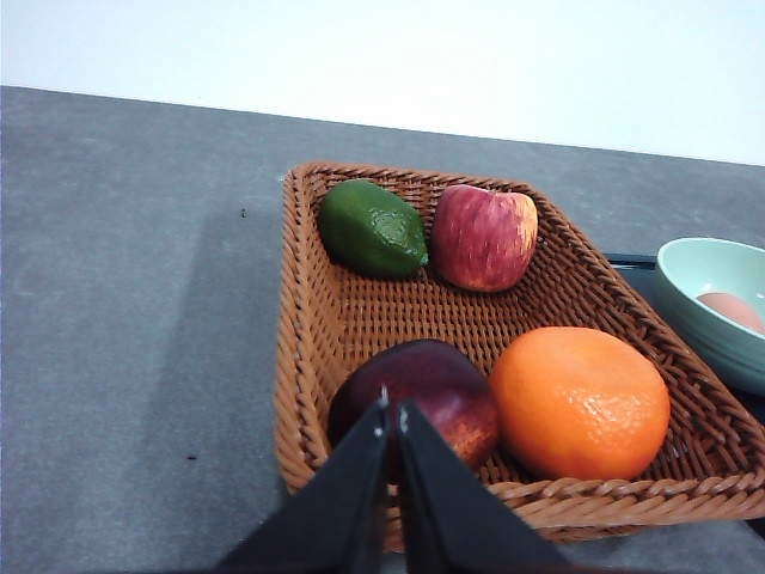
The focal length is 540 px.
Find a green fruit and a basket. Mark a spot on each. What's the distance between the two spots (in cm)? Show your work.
Green fruit: pixel (371, 230), depth ≈ 34.8 cm
Basket: pixel (341, 316), depth ≈ 33.2 cm
Offset in the image plane ≈ 5.7 cm
Depth offset = 34.8 − 33.2 = 1.6 cm
Distance = √(offset in the image plane² + depth offset²) = √(5.7² + 1.6²) = 5.9 cm
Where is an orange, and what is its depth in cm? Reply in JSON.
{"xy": [582, 401], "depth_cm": 21.7}
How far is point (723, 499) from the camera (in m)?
0.191
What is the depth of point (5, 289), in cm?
32.3
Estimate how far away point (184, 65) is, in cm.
64.3
